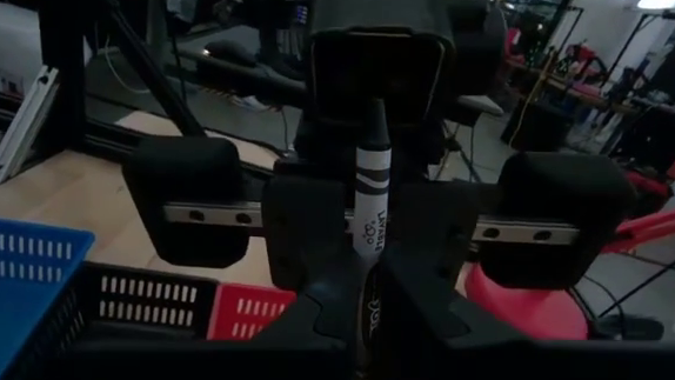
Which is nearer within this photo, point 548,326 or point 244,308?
point 244,308

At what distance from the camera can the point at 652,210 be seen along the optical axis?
3.45m

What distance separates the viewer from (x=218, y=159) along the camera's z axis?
14.4 centimetres

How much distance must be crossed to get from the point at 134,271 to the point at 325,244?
228 mm

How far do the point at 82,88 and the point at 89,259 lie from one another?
0.24m

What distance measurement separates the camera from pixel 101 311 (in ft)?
0.98

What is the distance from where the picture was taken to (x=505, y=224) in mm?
151

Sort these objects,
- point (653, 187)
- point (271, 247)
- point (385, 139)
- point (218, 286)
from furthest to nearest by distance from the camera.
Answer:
point (653, 187), point (218, 286), point (271, 247), point (385, 139)

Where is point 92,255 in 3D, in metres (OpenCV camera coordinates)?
(-0.241, 0.065, 0.364)

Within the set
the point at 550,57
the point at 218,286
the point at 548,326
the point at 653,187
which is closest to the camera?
the point at 218,286

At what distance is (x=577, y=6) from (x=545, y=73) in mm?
1109

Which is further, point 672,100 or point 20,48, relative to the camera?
point 672,100

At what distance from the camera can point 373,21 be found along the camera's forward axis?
12.2cm

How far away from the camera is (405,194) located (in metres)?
0.13

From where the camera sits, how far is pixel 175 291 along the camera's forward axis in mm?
308

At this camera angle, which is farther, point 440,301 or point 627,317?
point 627,317

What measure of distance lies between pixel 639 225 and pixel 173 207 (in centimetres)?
49.5

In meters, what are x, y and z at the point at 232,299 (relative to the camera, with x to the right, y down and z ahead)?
(-0.085, 0.089, 0.304)

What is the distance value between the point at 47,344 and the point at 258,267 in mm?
201

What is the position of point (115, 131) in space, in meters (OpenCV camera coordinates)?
(-0.315, -0.083, 0.532)

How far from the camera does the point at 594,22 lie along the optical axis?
167.07 inches

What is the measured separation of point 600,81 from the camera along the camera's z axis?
3.92m
